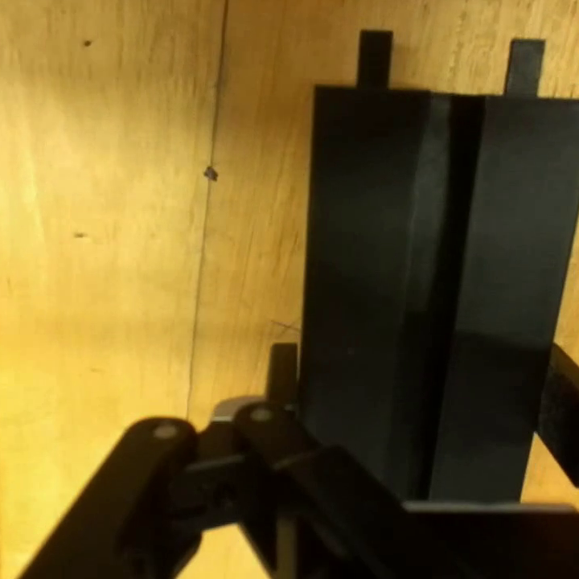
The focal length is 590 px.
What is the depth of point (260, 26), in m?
0.20
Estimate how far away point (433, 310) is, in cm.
14.6
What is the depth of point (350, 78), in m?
0.20
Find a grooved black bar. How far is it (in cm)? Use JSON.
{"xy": [537, 129], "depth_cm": 12.9}
